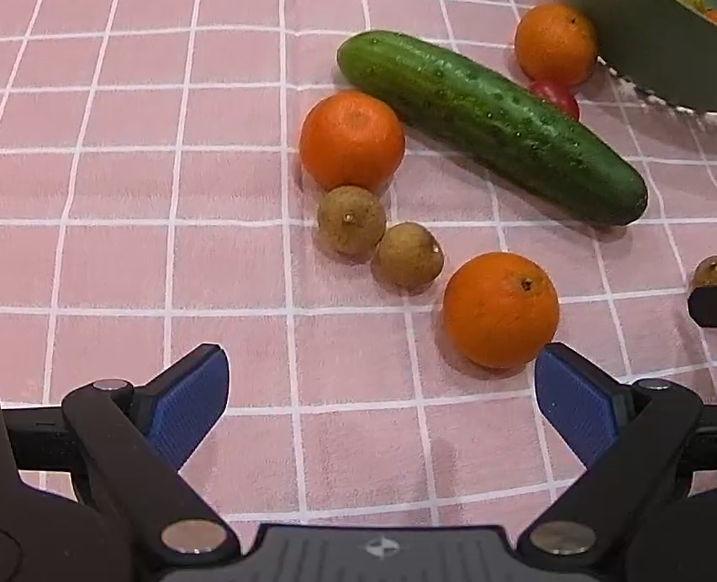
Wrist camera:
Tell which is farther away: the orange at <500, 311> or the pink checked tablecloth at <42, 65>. the pink checked tablecloth
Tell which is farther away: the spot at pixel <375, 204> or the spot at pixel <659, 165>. the spot at pixel <659, 165>
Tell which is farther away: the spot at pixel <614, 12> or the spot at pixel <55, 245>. the spot at pixel <614, 12>
